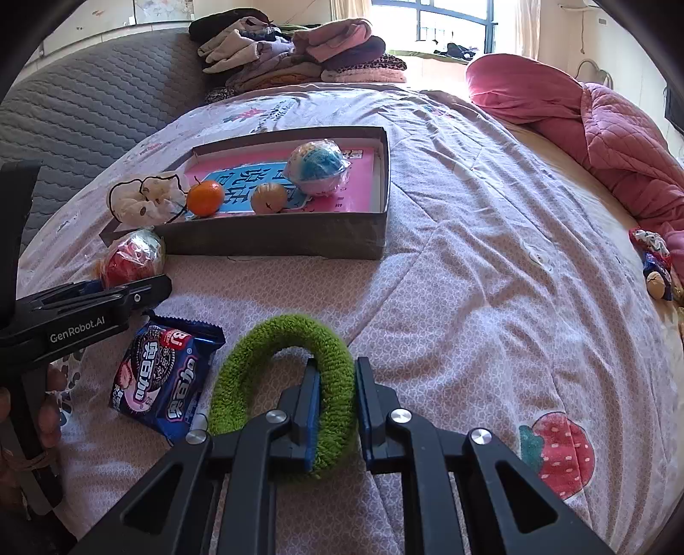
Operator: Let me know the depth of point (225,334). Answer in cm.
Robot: Approx. 14.5 cm
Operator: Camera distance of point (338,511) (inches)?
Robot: Approx. 3.5 in
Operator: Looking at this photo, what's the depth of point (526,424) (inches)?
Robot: Approx. 3.9 in
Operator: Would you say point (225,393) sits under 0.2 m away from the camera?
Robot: Yes
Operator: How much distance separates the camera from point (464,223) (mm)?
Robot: Approx. 201 mm
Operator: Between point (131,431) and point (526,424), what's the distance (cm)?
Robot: Approx. 22.5 cm
